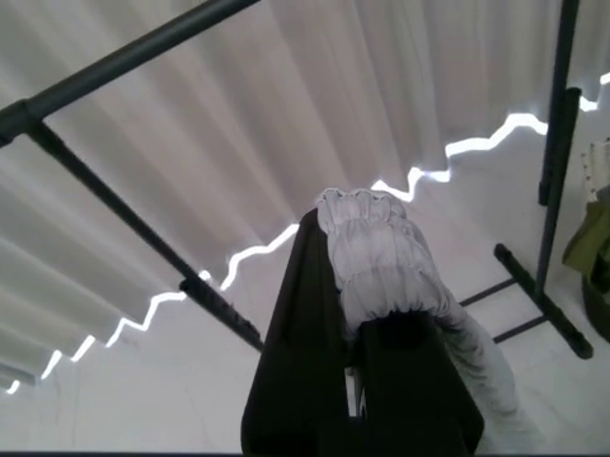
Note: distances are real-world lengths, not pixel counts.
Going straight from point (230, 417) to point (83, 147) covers 95.5 centimeters.
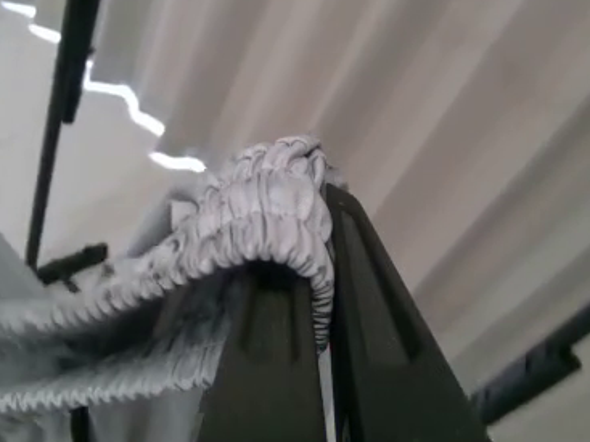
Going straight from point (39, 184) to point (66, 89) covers 20.7 centimeters.
